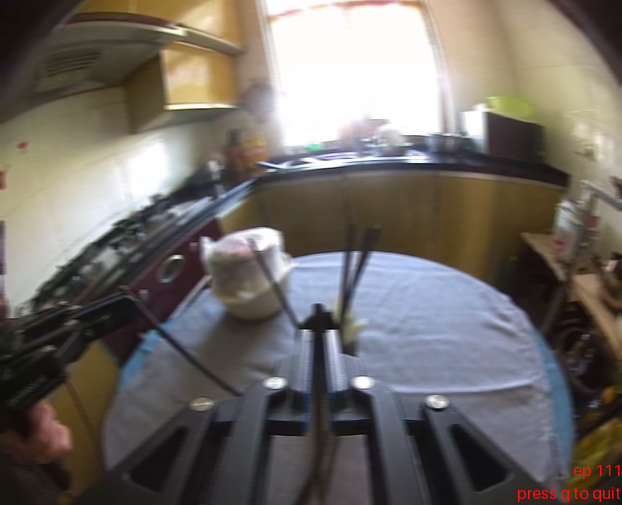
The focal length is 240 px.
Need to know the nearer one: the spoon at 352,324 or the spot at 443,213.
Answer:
the spoon at 352,324
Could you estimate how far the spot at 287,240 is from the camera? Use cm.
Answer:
123.8 cm
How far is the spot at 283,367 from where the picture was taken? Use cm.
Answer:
9.2 cm
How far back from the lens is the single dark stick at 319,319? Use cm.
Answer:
13.0 cm
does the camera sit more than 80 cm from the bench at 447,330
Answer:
nope
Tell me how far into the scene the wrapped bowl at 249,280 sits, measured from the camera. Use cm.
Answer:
42.7 cm
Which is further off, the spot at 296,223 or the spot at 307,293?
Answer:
the spot at 296,223
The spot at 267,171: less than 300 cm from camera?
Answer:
yep
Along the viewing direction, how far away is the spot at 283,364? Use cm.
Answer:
9.3 cm
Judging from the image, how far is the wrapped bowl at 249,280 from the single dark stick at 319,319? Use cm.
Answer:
32.2 cm
